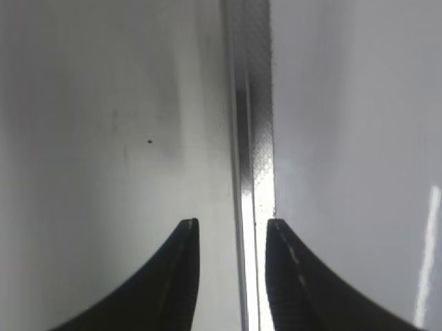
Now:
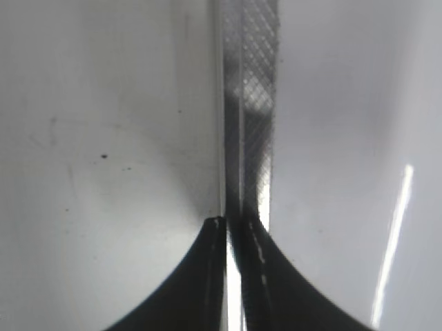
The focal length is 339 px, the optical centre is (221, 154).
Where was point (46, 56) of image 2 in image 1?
[116, 71]
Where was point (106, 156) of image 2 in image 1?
[151, 141]
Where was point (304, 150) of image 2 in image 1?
[300, 136]
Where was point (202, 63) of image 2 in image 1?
[222, 73]
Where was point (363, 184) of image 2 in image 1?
[349, 164]
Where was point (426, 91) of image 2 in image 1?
[391, 89]
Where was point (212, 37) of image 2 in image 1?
[229, 55]
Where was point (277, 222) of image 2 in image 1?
[282, 195]
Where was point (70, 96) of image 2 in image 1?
[130, 99]
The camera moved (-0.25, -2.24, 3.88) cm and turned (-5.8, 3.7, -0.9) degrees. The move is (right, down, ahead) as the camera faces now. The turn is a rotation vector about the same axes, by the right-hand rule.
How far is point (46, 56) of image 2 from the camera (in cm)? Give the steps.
Same point in image 1: (116, 71)
Lens distortion: small
With the camera's turn undone = (116, 71) rotated by (5.8, -3.7, 0.9) degrees = (89, 29)
Shift in x = 89 − 46 = 43 px
Pixels from centre = 89 − 221 = -132 px
Depth = (focal length × move right − pixels from centre × move ahead) ÷ shift = (339 × (-0.25) − (-132) × 3.88) ÷ 43 = (-84.75 − (-512.16)) ÷ 43 = 427.41 ÷ 43 = 9.9 cm
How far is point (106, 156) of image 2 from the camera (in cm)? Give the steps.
Same point in image 1: (151, 141)
Lens distortion: small
With the camera's turn undone = (151, 141) rotated by (5.8, -3.7, 0.9) degrees = (128, 105)
Shift in y = 105 − 156 = -51 px
Pixels from centre = 105 − 154 = -49 px
Depth = (focal length × move down − pixels from centre × move ahead) ÷ shift = (339 × (-2.24) − (-49) × 3.88) ÷ (-51) = (-759.36 − (-190.12)) ÷ (-51) = -569.24 ÷ (-51) = 11.2 cm
